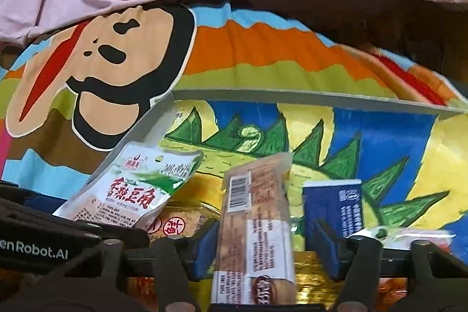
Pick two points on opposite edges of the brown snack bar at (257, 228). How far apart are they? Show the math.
Actual span ≈ 3.0 cm
Opposite edges: (219, 228), (290, 228)
Span in pixels = 290 − 219 = 71 px
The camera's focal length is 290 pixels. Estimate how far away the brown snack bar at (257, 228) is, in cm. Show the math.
Depth = focal length × actual span ÷ span in pixels = 290 × 3.0 ÷ 71 = 12.3 cm
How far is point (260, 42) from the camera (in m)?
0.343
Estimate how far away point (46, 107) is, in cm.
28.9
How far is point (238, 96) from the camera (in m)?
0.290
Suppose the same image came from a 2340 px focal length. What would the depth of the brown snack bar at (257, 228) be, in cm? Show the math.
Depth = focal length × actual span ÷ span in pixels = 2340 × 3.0 ÷ 71 = 98.9 cm
